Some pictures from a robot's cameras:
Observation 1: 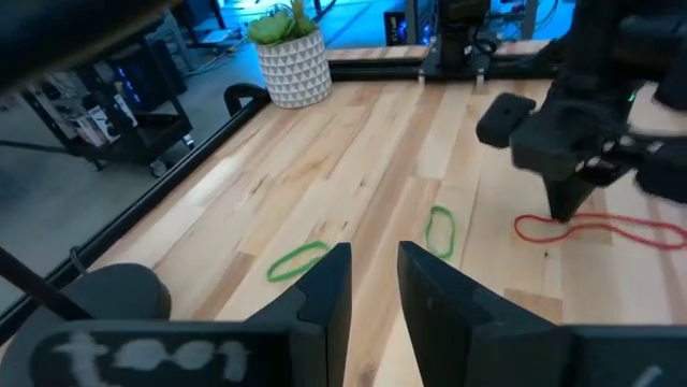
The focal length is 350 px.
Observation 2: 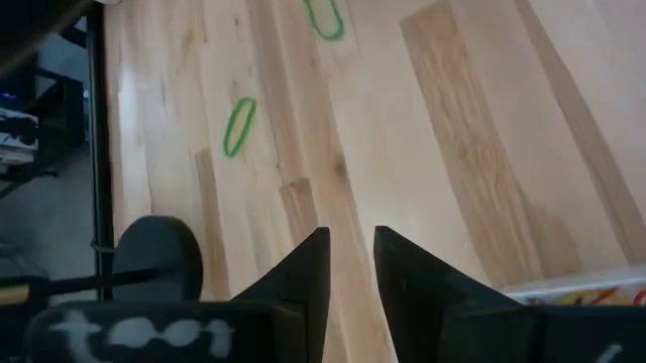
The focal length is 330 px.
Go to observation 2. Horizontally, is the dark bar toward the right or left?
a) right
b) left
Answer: b
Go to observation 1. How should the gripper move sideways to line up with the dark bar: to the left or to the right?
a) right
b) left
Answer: b
